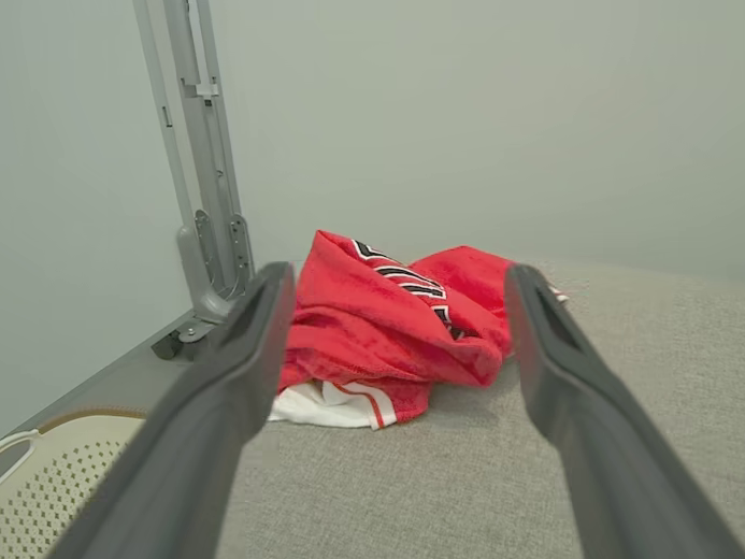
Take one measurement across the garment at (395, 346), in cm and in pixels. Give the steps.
Actual span ≈ 10.7 cm
Edges: (387, 426), (404, 264)
Span in pixels = √((404 − 387)² + (426 − 264)²) = 163 px
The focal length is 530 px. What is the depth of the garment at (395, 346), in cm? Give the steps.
Depth = focal length × actual span / span in pixels = 530 × 10.7 / 163 = 34.8 cm
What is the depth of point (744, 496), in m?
0.262
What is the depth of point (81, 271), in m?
0.811
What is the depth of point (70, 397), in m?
0.824
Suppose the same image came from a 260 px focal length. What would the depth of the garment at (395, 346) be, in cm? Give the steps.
Depth = focal length × actual span / span in pixels = 260 × 10.7 / 163 = 17.1 cm
